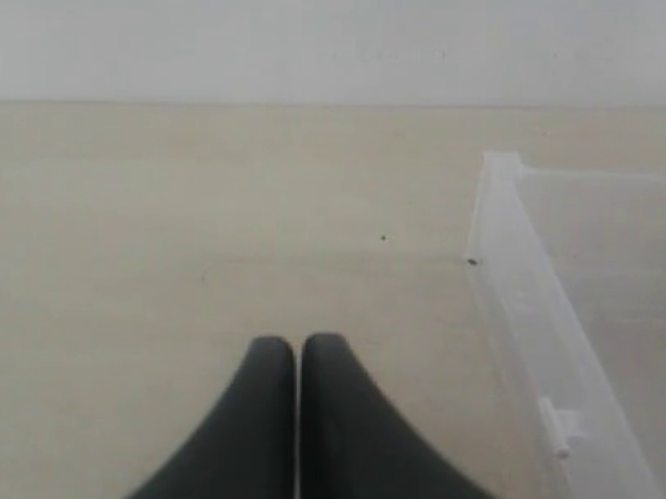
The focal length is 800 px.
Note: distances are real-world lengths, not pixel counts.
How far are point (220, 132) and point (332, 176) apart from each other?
0.080m

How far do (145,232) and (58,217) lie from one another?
44 millimetres

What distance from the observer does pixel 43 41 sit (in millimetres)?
470

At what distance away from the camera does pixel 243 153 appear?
442 mm

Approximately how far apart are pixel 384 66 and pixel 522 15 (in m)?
0.087

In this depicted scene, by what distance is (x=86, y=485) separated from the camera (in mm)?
255

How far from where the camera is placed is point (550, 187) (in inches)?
13.14

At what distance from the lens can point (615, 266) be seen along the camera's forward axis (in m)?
0.366

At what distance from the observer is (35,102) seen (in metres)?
0.487

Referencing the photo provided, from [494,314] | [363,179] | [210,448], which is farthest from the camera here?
[363,179]

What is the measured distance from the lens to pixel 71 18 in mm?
463

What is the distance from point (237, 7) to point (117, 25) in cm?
7.2

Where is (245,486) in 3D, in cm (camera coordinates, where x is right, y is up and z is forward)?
(-0.8, -2.2, 7.5)

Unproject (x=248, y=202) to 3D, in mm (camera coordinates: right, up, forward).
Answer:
(-42, 23, 399)

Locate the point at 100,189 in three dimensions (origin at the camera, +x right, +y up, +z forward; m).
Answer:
(-0.117, 0.030, 0.401)

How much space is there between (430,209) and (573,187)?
0.280 ft

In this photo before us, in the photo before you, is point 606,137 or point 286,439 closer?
point 286,439

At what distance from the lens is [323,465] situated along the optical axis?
0.083 m

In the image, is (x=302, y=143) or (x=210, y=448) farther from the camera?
(x=302, y=143)

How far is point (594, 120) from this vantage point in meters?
0.509

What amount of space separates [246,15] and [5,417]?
0.932 feet

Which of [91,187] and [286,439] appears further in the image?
[91,187]

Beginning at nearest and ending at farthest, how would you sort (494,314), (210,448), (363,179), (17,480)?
1. (210,448)
2. (17,480)
3. (494,314)
4. (363,179)
